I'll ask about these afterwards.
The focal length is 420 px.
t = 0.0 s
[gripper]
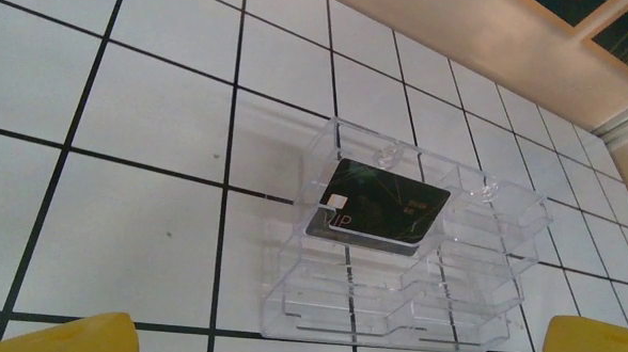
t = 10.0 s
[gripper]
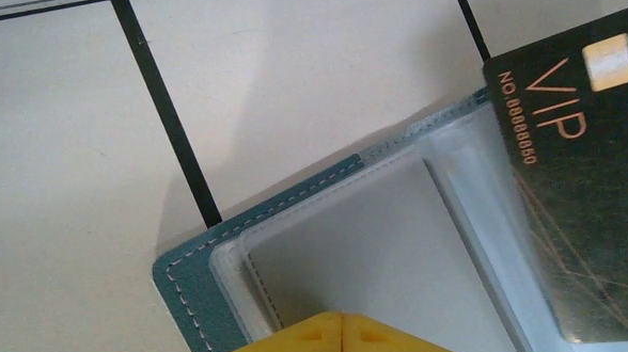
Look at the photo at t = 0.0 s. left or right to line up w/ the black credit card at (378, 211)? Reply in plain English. right
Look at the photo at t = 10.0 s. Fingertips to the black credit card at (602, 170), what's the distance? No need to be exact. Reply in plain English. It's 7cm.
